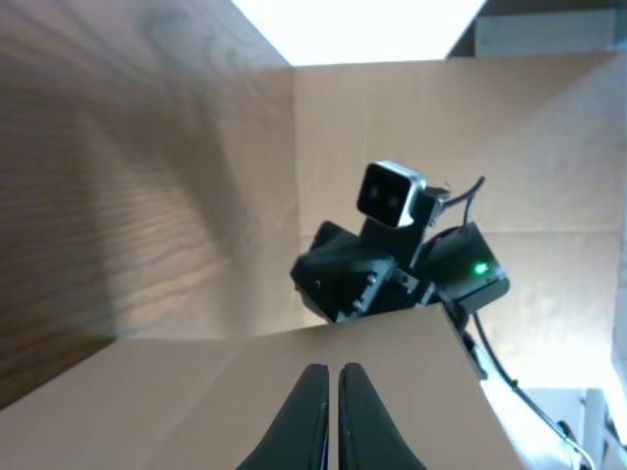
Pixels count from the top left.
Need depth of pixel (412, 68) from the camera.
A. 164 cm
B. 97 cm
B
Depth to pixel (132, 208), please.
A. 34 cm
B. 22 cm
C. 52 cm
A
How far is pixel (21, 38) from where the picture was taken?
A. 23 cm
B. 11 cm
A
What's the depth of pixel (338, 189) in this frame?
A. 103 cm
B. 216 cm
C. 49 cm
A
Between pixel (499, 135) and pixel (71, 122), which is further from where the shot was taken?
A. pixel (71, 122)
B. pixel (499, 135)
B
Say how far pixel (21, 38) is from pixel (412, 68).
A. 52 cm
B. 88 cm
B
